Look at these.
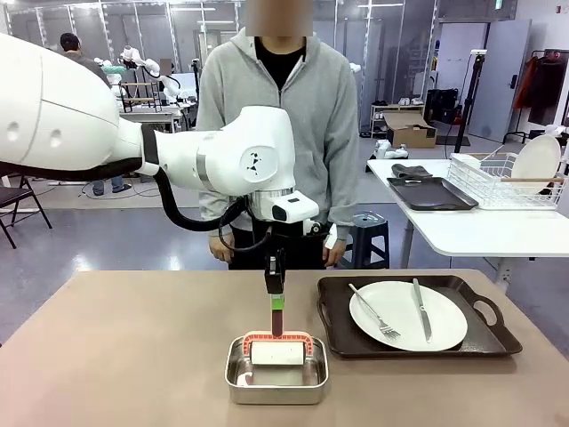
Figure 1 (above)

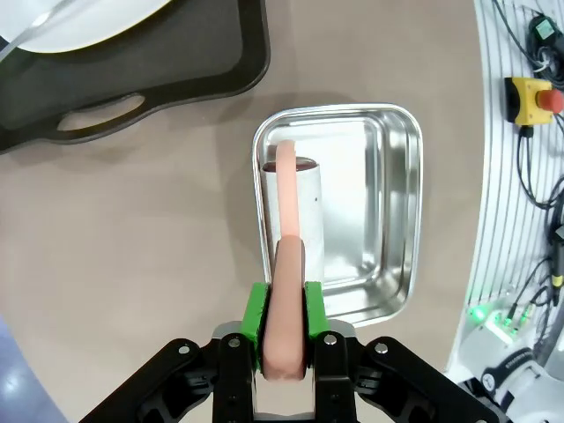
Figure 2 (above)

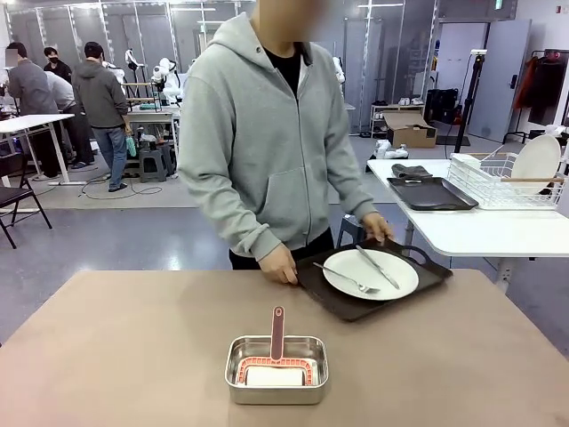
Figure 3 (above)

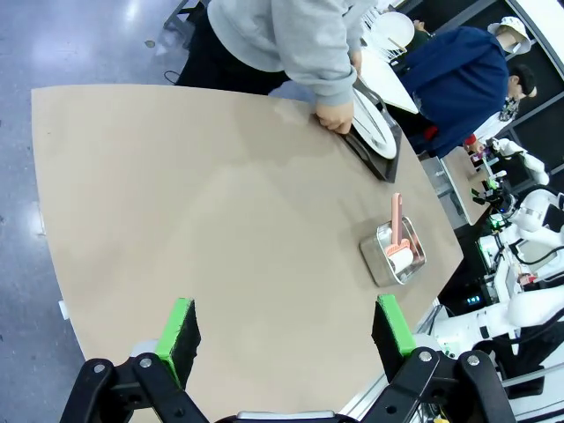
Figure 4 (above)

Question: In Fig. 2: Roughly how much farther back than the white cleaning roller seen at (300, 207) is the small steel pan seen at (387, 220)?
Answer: approx. 8.0 centimeters

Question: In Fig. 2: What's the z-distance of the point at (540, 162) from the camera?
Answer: approx. 46.9 centimeters

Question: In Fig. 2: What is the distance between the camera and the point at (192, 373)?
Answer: approx. 9.3 centimeters

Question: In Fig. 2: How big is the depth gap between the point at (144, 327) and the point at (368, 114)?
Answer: approx. 5.7 centimeters

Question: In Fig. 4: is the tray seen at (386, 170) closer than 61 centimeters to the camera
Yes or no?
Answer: no

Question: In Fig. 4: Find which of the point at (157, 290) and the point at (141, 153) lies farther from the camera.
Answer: the point at (141, 153)

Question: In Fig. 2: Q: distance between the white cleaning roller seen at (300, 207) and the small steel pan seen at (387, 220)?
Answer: approx. 11.8 centimeters

